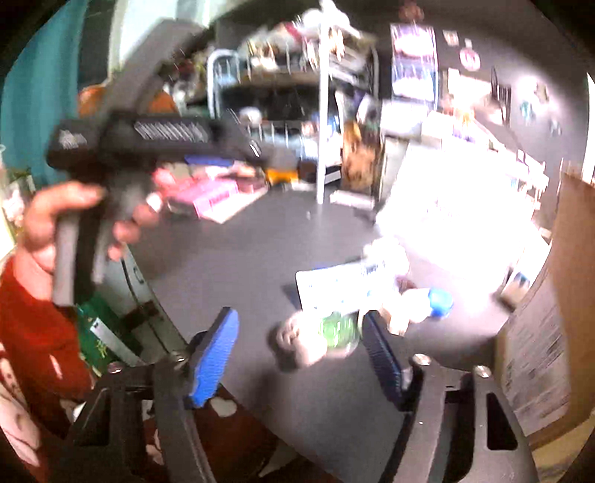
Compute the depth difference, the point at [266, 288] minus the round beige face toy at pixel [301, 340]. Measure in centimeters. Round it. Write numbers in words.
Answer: Eight centimetres.
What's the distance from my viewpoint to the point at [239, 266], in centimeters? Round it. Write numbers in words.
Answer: Twenty-seven centimetres.
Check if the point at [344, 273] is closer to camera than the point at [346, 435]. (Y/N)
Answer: N.
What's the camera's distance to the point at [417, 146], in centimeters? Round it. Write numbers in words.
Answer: Thirty-one centimetres.
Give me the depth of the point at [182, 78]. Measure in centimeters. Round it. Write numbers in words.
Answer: Sixty-three centimetres.
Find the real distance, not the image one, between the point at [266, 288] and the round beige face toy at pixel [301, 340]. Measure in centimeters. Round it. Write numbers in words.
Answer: Nine centimetres.
